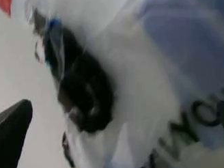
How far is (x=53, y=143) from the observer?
459 millimetres

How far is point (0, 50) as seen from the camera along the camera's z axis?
1.579 feet

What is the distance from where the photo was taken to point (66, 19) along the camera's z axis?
406mm

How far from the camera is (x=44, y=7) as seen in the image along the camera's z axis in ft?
1.38

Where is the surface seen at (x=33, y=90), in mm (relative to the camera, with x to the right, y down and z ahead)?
(-166, 10, 461)

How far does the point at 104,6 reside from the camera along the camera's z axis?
1.237 feet

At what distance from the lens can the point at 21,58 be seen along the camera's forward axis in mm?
461

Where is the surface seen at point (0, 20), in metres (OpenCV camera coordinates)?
(-0.238, -0.102, 0.467)

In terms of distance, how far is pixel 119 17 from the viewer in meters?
0.36

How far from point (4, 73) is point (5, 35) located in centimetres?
6.6

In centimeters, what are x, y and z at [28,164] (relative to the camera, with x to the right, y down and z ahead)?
(-19.5, 14.1, 49.8)

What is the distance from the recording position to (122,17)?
1.141ft

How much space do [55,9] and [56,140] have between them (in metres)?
0.20

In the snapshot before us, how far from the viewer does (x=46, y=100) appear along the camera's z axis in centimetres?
45.0
